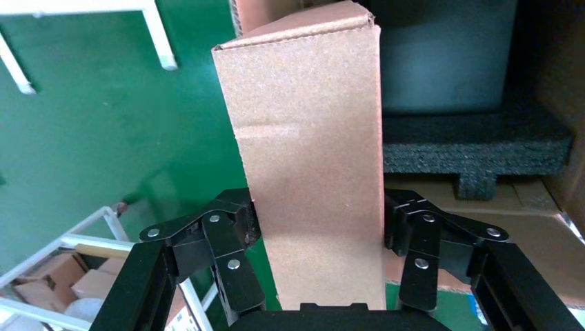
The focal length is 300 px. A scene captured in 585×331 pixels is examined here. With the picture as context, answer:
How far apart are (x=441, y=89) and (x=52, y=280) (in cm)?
165.2

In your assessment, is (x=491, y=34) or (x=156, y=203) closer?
(x=491, y=34)

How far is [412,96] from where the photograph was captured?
1.345 ft

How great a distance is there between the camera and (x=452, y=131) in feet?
1.176

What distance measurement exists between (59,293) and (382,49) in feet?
5.319

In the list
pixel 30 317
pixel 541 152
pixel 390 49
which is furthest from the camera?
pixel 30 317

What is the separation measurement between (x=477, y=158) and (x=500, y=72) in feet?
0.390

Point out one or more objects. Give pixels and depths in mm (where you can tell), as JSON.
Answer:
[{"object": "small box", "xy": [310, 173]}, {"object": "black foam block", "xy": [476, 145], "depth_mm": 323}]

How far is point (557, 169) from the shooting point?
1.015ft

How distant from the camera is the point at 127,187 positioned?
6.179ft

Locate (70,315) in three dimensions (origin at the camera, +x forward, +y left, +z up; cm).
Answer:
(115.4, 86.4, -56.9)

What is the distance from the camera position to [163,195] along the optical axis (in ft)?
5.952

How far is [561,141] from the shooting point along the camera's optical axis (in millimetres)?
298

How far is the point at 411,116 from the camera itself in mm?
419

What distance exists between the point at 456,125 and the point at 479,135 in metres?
0.035

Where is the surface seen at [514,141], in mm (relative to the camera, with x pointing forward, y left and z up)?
(313, -233, 29)

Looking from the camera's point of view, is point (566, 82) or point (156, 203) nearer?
point (566, 82)

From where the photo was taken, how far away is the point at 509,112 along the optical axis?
37.3 centimetres
